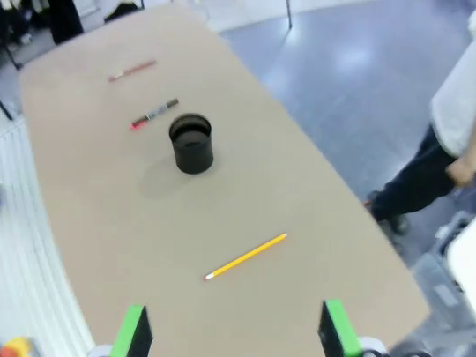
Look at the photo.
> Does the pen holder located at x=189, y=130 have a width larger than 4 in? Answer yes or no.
No.
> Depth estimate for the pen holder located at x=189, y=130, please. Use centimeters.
63.1 cm from the camera.
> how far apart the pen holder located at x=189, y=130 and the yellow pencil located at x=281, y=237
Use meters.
Best guess: 0.283 m.
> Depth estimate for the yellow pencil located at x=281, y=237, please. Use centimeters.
I'd say 60.4 cm.
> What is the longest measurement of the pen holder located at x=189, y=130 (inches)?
About 4.8 in, I think.
